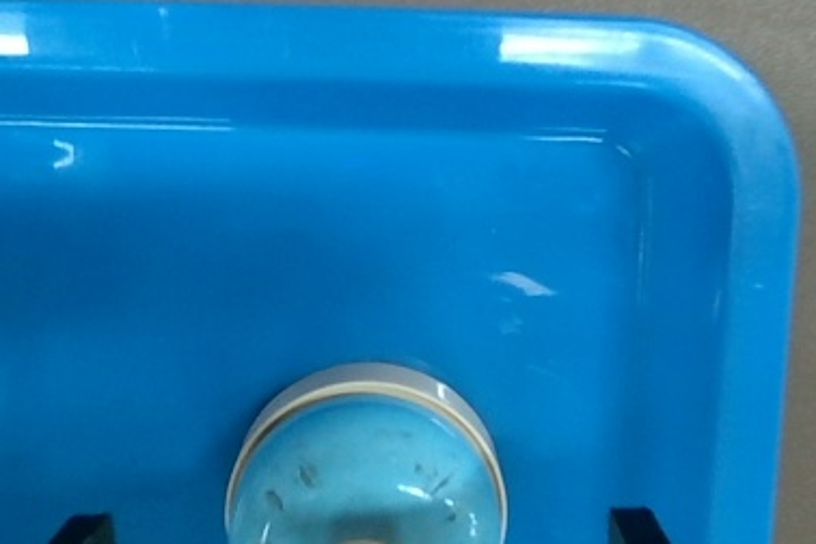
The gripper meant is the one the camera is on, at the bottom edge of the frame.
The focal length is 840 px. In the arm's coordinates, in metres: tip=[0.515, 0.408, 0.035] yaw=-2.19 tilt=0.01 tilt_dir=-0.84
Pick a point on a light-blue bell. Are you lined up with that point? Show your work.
Light-blue bell: pixel (365, 514)
Spot straight below the gripper: (362, 523)
Offset right in the image ≈ 0.000 m
Offset up in the image ≈ 0.001 m
Image right, in the arm's axes = (cos(yaw), sin(yaw)) = (cos(-2.19), sin(-2.19)) = (-0.580, -0.814)
Image up, in the arm's axes = (-sin(yaw), cos(yaw)) = (0.814, -0.580)
Move = offset right * image right + offset up * image up = 0.000 * (-0.580, -0.814) + 0.001 * (0.814, -0.580) = (0.001, -0.001) m
New position = tip + move = (0.515, 0.408) + (0.001, -0.001) = (0.516, 0.407) m
Distance to move = sqrt(0.001^2 + (-0.001)^2) = 0.001 m
Lined up (within 0.02 m)? 0.001 < 0.02, so yes
